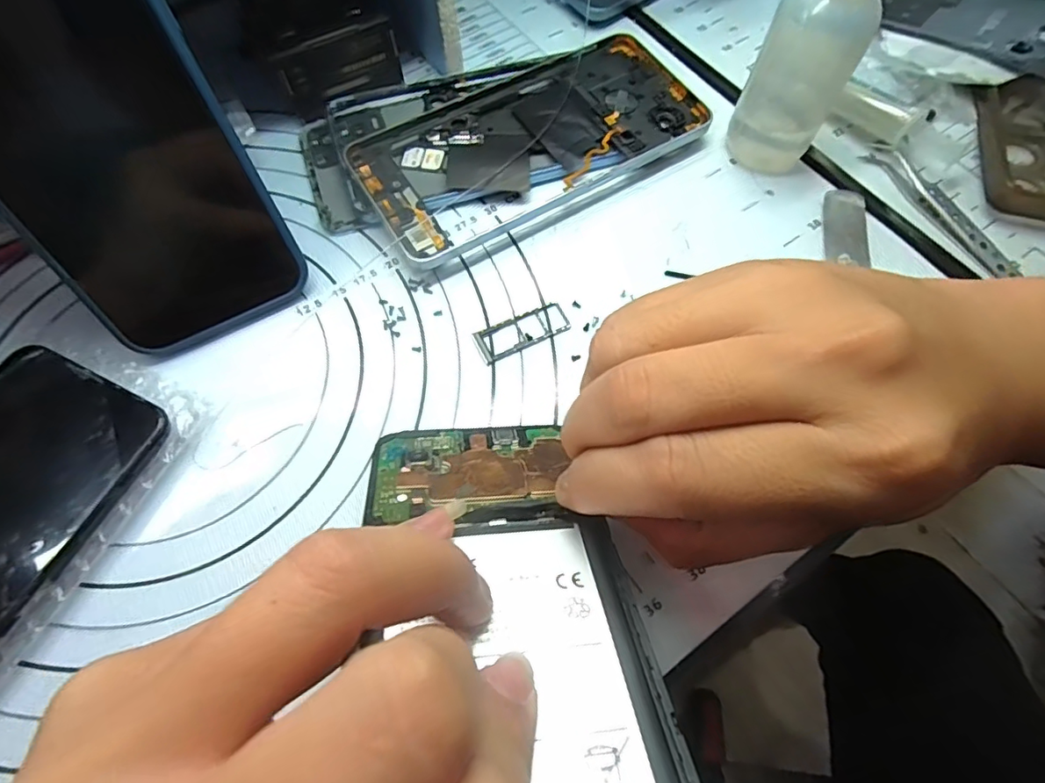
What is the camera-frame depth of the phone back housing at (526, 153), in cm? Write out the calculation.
Opposite edges: (374, 211), (682, 81)
Real size across the view ~ 16.0 cm
Apparent size = sqrt((682 - 374)**2 + (211 - 81)**2) = 334 px
Focal length ~ 540 px
Depth = focal length * real size / apparent size = 540 * 16.0 / 334 = 25.9 cm
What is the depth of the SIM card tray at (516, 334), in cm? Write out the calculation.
Opposite edges: (479, 351), (564, 313)
Real size across the view ~ 3.8 cm
Apparent size = sqrt((564 - 479)**2 + (351 - 313)**2) = 93 px
Depth = focal length * real size / apparent size = 540 * 3.8 / 93 = 22.1 cm
